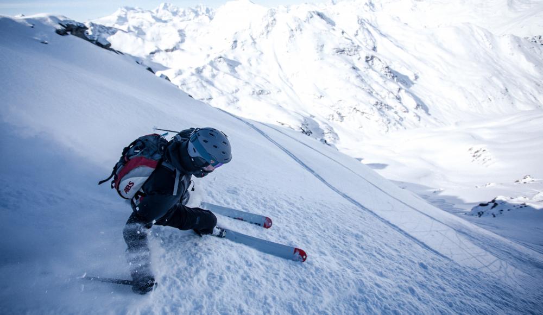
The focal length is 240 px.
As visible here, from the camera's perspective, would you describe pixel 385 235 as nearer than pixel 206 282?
No

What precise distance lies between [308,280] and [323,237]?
50.6 inches

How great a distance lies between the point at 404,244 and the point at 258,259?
3674 millimetres

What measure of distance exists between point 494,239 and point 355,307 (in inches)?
333

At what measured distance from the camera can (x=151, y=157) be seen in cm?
261

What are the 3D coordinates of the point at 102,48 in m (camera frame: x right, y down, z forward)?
(-13.44, -8.72, 18.98)

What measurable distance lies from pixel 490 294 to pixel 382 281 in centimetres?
231

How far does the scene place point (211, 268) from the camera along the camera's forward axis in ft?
9.90

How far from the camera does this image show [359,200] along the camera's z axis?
7.85 metres

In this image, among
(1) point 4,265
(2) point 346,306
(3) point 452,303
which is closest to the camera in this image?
(1) point 4,265

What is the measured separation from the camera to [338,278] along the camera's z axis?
3447 millimetres

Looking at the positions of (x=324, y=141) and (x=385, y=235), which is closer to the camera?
(x=385, y=235)

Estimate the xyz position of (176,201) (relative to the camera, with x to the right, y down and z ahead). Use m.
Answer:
(-1.09, 0.50, 2.71)

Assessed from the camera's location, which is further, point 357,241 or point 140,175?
point 357,241

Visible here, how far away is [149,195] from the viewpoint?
2.55 metres

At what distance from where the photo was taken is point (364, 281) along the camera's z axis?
3512 mm

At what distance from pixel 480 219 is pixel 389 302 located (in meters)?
23.3

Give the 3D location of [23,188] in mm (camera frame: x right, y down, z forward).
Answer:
(-3251, 410, 3123)

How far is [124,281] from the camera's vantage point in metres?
2.47

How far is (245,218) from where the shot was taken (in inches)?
167

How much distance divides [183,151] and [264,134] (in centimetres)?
1226

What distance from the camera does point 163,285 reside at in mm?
2598

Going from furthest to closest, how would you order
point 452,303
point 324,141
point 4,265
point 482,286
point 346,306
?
1. point 324,141
2. point 482,286
3. point 452,303
4. point 346,306
5. point 4,265
